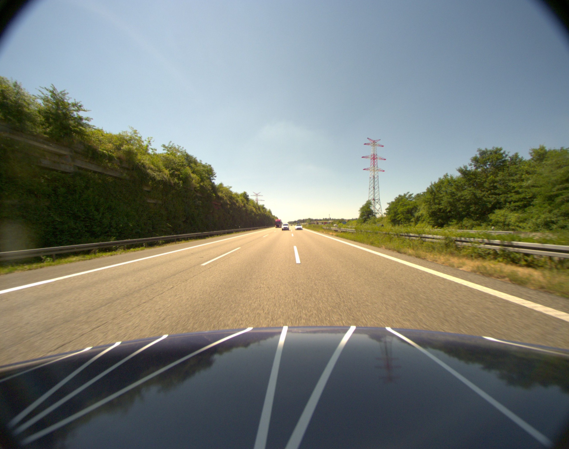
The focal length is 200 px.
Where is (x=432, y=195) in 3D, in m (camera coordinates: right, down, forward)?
(31.40, -6.58, 42.66)

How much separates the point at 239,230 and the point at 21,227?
33.3m

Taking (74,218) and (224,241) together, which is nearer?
(74,218)

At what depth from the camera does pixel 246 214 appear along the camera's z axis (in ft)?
216

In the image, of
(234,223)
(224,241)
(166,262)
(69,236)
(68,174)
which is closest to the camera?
(166,262)

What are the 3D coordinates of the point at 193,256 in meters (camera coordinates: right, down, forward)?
(-5.06, 1.65, 10.97)

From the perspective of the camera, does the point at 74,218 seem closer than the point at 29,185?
No

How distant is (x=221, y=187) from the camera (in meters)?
47.6

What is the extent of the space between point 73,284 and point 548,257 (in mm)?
13388

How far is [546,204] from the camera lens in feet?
73.8

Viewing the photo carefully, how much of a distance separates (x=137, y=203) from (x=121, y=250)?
5.45m

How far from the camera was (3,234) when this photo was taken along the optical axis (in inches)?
380

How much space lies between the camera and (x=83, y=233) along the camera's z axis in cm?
1270

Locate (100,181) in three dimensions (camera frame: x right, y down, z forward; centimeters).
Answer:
(-1407, -340, 1516)

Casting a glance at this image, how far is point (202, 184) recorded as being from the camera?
32885 millimetres

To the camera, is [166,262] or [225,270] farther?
[166,262]

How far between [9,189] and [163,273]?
10770 mm

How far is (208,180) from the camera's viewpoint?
123 feet

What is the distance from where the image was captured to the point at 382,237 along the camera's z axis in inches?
531

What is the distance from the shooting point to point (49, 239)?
11.2 meters

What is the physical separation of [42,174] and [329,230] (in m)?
29.1

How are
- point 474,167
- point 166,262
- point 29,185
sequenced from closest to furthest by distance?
point 166,262 → point 29,185 → point 474,167

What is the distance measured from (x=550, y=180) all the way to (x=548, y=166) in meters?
3.64
